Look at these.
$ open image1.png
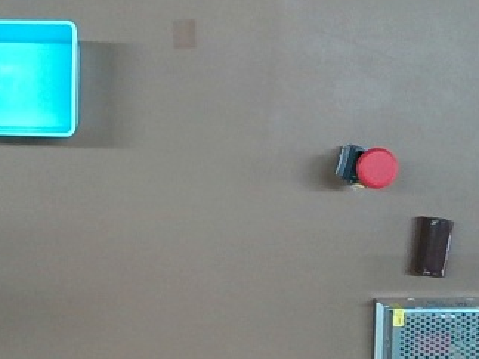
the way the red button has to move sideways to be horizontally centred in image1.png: left.
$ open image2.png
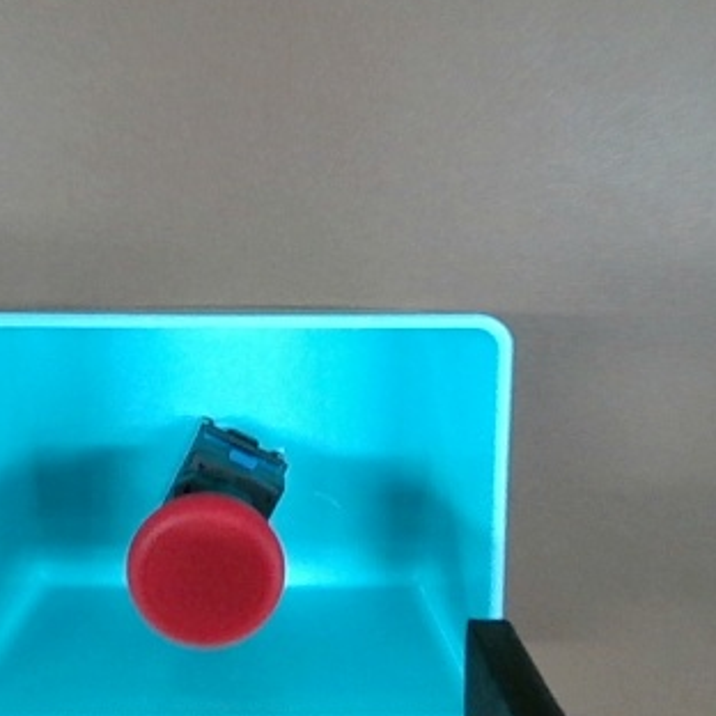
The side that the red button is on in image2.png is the left.
